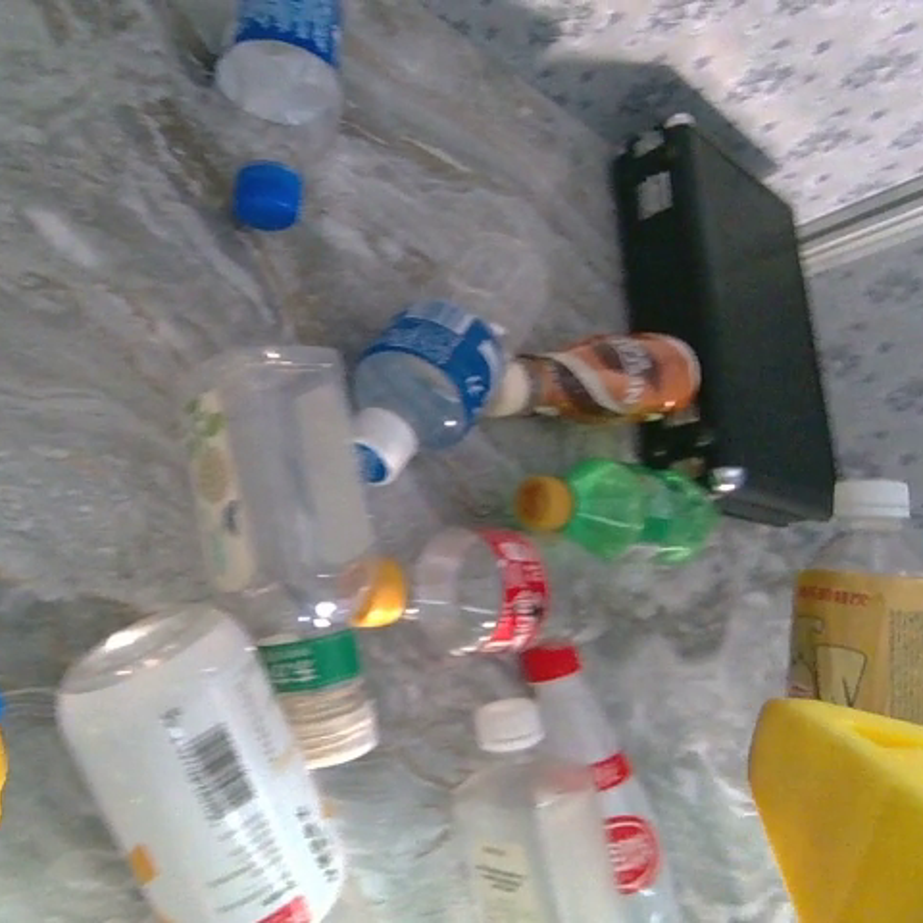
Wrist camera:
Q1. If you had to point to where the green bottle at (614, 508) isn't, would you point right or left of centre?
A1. Left

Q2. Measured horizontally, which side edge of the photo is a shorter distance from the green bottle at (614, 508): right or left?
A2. Right

